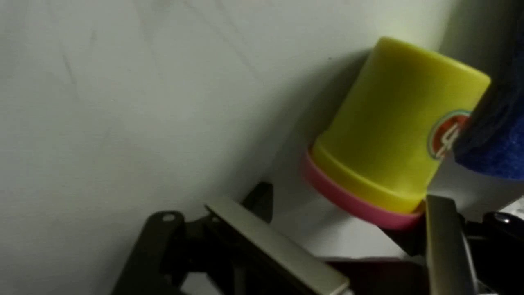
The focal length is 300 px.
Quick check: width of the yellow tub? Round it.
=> 4 centimeters
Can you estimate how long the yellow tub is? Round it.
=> 6 centimeters
